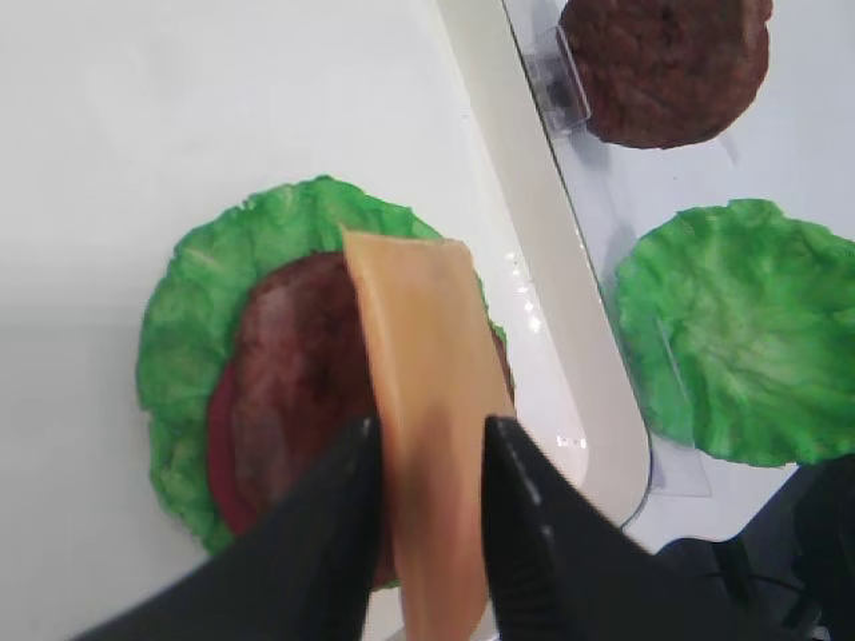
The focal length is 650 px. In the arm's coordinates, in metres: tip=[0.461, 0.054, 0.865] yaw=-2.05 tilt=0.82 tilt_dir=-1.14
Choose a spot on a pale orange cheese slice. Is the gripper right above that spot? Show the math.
Pale orange cheese slice: pixel (425, 434)
Where the gripper would land: (434, 443)
Offset right in the picture ~ -0.003 m
Offset up in the picture ~ 0.001 m
Picture right, in the arm's axes = (cos(yaw), sin(yaw)) = (cos(-2.05), sin(-2.05)) = (-0.461, -0.887)
Picture up, in the arm's axes = (-sin(yaw), cos(yaw)) = (0.887, -0.461)
Move = offset right * picture right + offset up * picture up = -0.003 * (-0.461, -0.887) + 0.001 * (0.887, -0.461) = (0.002, 0.002) m
Target = tip + move = (0.461, 0.054) + (0.002, 0.002) = (0.463, 0.056) m
Length of the move = sqrt(0.002**2 + 0.002**2) = 0.003 m
Lined up (within 0.02 m)? 0.003 < 0.02, so yes
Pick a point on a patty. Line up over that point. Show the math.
Patty: pixel (672, 70)
Where the gripper would land: (434, 443)
Offset right in the picture ~ 0.141 m
Offset up in the picture ~ 0.147 m
Picture right, in the arm's axes = (cos(yaw), sin(yaw)) = (cos(-2.05), sin(-2.05)) = (-0.461, -0.887)
Picture up, in the arm's axes = (-sin(yaw), cos(yaw)) = (0.887, -0.461)
Move = offset right * picture right + offset up * picture up = 0.141 * (-0.461, -0.887) + 0.147 * (0.887, -0.461) = (0.065, -0.193) m
Target = tip + move = (0.461, 0.054) + (0.065, -0.193) = (0.526, -0.139) m
Length of the move = sqrt(0.065**2 + (-0.193)**2) = 0.204 m
Lined up already (within 0.02 m)? 0.204 >= 0.02, so no
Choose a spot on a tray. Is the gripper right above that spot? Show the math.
Tray: pixel (150, 112)
Where the gripper would land: (434, 443)
Offset right in the picture ~ -0.041 m
Offset up in the picture ~ 0.095 m
Picture right, in the arm's axes = (cos(yaw), sin(yaw)) = (cos(-2.05), sin(-2.05)) = (-0.461, -0.887)
Picture up, in the arm's axes = (-sin(yaw), cos(yaw)) = (0.887, -0.461)
Move = offset right * picture right + offset up * picture up = -0.041 * (-0.461, -0.887) + 0.095 * (0.887, -0.461) = (0.103, -0.007) m
Target = tip + move = (0.461, 0.054) + (0.103, -0.007) = (0.564, 0.047) m
Length of the move = sqrt(0.103**2 + (-0.007)**2) = 0.103 m
Lined up (within 0.02 m)? 0.103 >= 0.02, so no
